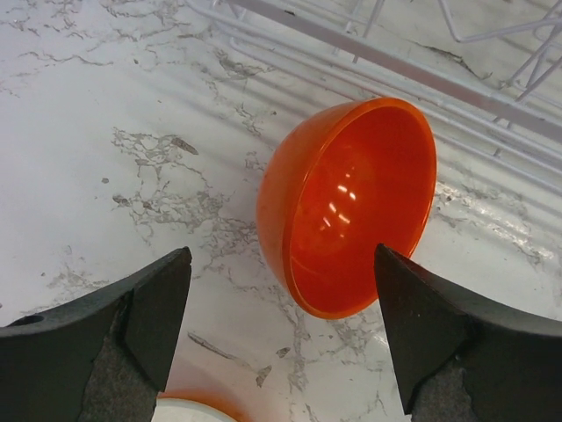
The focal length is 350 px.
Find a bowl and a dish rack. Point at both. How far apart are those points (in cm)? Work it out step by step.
Bowl: at (348, 186), depth ~ 20.7 cm
Dish rack: at (486, 87), depth ~ 22.1 cm
Gap across the image ~ 11.3 cm
Depth gap = 22.1 - 20.7 = 1.4 cm
Total distance = sqrt(gap across the image**2 + depth gap**2) = sqrt(11.3**2 + 1.4**2) = 11.4 cm
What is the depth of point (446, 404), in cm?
8.1
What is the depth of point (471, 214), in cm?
22.1
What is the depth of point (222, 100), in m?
0.232
